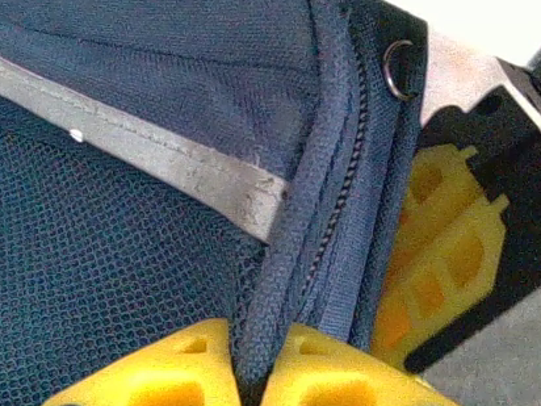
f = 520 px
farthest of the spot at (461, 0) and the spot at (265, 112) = The spot at (265, 112).
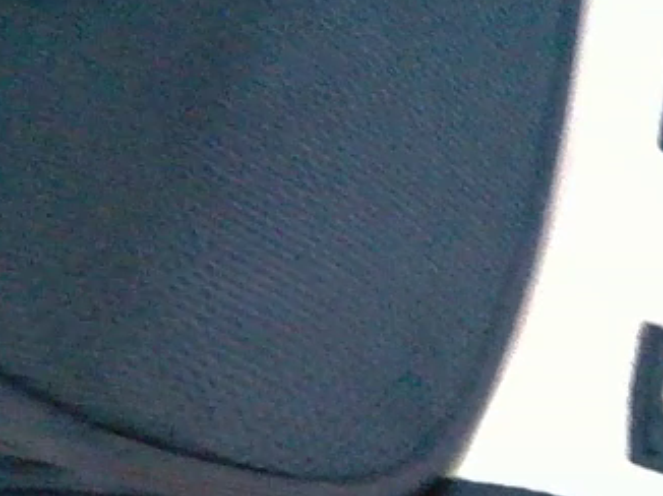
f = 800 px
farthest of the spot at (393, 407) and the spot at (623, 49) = The spot at (623, 49).
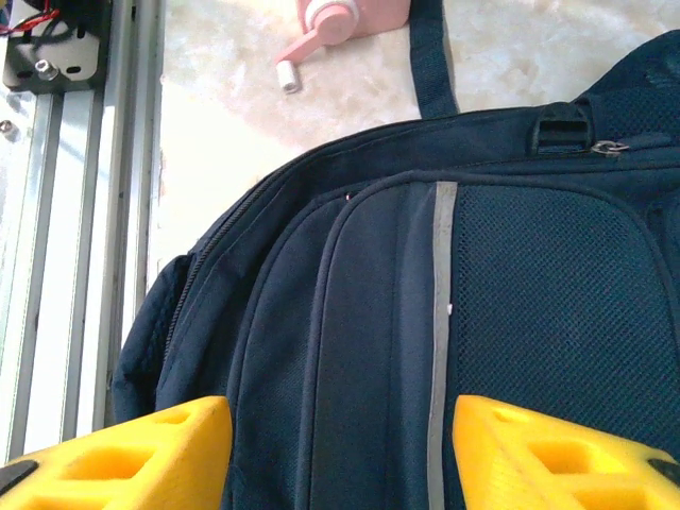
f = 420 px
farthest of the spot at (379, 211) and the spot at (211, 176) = The spot at (211, 176).
